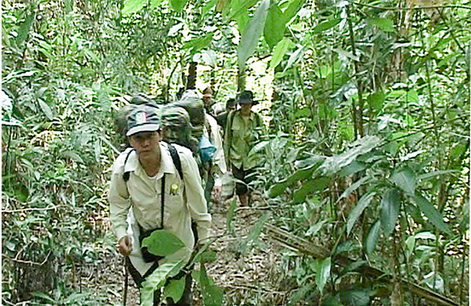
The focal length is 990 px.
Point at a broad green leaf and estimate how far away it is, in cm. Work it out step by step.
Position in the image: (274, 25)
Endpoints: (272, 48), (276, 3)
Size in the image = sqrt((276 - 272)^2 + (48 - 3)^2) = 45 px
Physical size: about 17.9 cm
Distance from the camera = focal length * physical size / size in the image = 990 * 17.9 / 45 = 393.8 cm
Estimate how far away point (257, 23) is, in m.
3.872
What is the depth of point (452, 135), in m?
4.884
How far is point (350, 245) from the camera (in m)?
5.207
